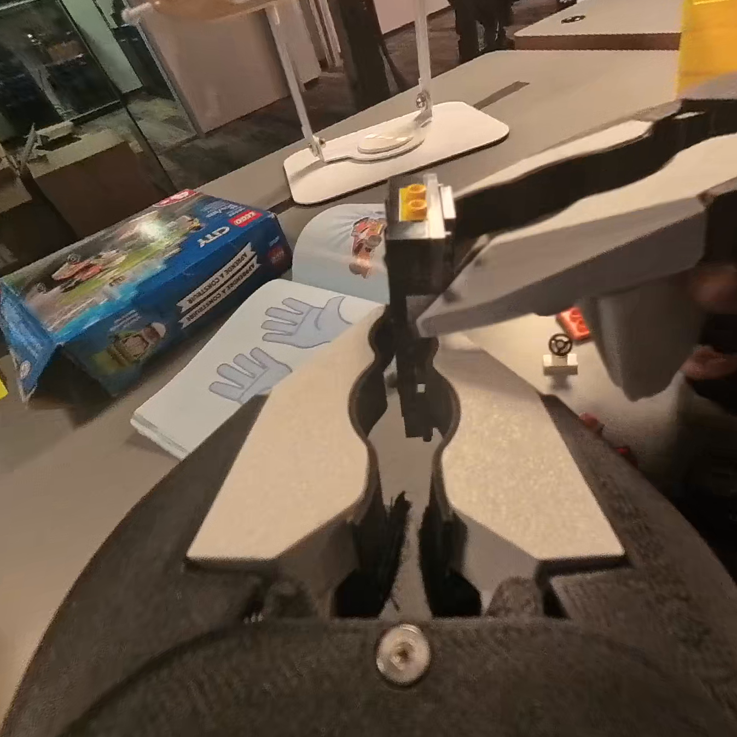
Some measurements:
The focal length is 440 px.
**Could you figure out which of point [286, 417] and point [353, 254] is farther away? Tell me briefly.**
I think point [353, 254].

**For this image, determine the depth of point [100, 398]. Tell me briefly.**
About 0.296 m from the camera.

**Can you tell me which is farther away, point [24, 259] or point [569, 578]? Tell me briefly.**
Point [24, 259] is further.

